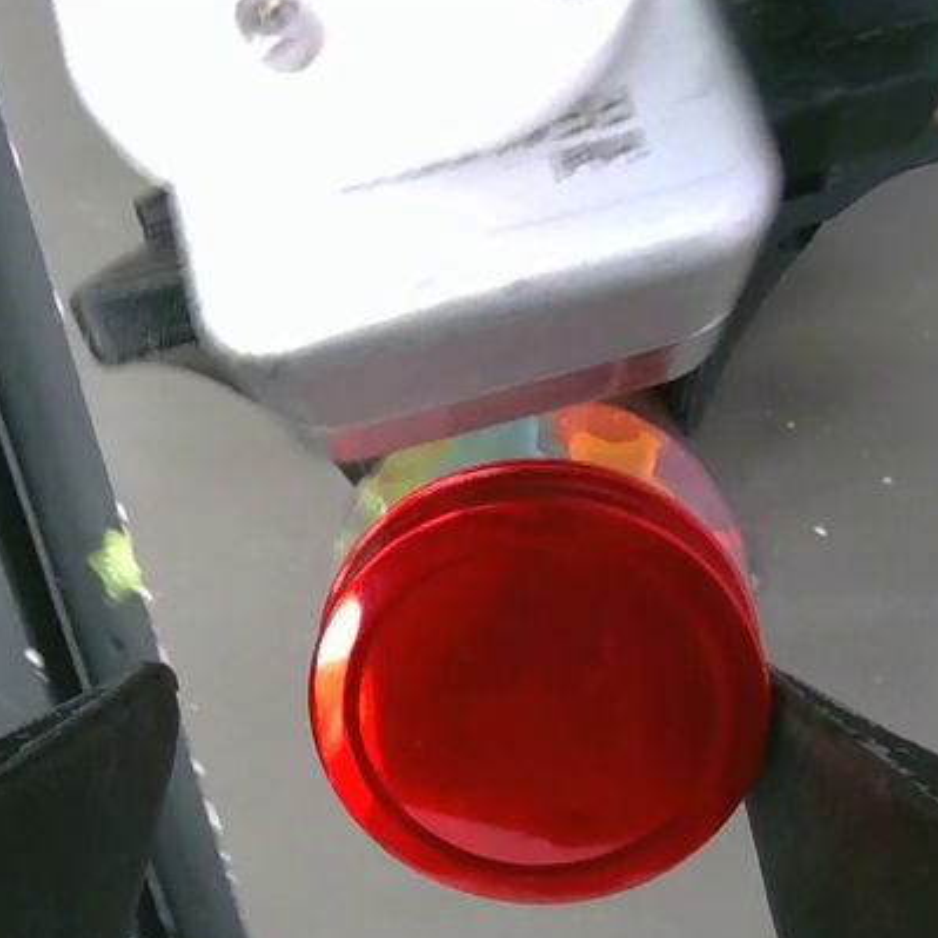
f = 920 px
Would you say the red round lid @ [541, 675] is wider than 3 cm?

Yes

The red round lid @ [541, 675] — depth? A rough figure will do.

12 cm

